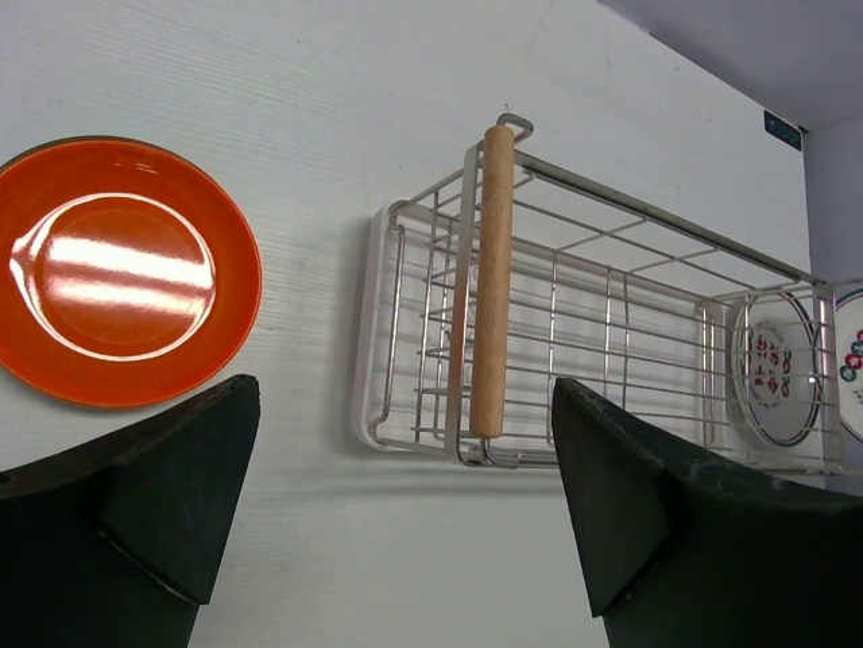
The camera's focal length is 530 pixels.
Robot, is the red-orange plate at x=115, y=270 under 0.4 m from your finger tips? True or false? True.
